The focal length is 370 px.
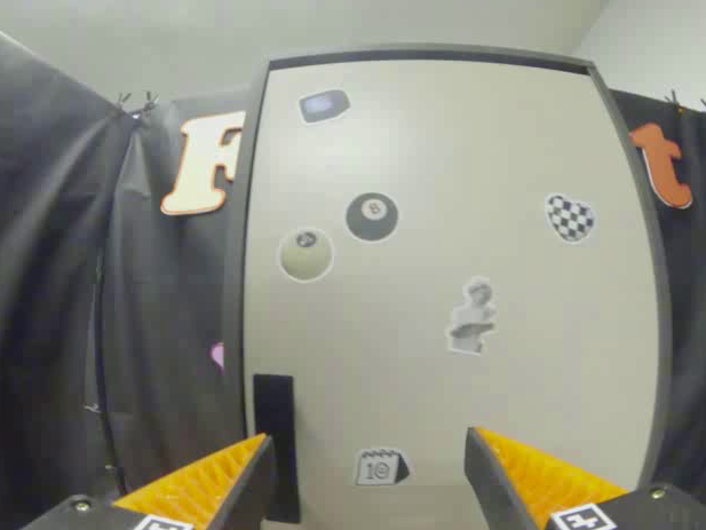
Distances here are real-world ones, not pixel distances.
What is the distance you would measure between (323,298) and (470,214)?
11.8 cm

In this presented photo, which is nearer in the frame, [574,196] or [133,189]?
[574,196]

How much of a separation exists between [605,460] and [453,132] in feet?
1.00

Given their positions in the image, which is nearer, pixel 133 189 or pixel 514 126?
pixel 514 126

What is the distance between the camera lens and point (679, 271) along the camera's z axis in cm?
62.0

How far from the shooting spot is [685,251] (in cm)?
62.8

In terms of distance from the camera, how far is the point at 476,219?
244mm

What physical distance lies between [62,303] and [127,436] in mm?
333

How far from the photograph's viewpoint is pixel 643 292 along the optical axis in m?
0.22

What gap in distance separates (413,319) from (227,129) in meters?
0.71

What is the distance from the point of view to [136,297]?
0.66m

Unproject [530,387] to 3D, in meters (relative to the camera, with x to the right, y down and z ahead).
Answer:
(0.116, 0.090, 0.213)

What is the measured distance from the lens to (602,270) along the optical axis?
0.23 metres

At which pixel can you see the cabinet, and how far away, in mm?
[453, 322], 230 mm

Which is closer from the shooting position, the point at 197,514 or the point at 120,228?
the point at 197,514

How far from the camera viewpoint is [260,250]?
10.03 inches

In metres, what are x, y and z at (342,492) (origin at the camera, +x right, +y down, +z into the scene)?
(-0.009, 0.174, 0.208)

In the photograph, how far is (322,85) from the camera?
0.929ft
